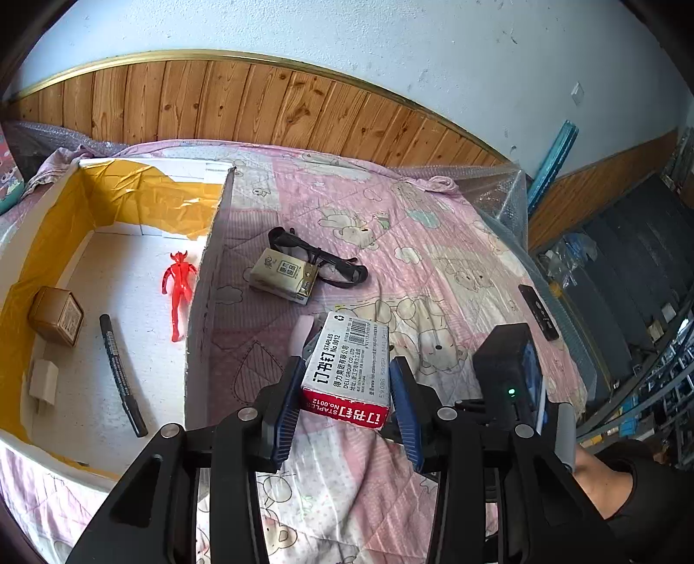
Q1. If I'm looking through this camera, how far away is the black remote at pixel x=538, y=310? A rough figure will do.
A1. 0.57 m.

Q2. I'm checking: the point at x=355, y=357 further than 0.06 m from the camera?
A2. Yes.

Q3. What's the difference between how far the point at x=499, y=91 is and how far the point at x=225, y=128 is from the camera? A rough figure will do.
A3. 0.07 m.

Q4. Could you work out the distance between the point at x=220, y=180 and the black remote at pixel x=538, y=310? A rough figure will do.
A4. 0.74 m.

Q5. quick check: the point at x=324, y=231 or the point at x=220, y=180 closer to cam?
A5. The point at x=220, y=180.

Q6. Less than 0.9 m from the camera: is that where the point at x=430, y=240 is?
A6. Yes.

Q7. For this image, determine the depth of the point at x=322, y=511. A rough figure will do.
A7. 0.18 m.

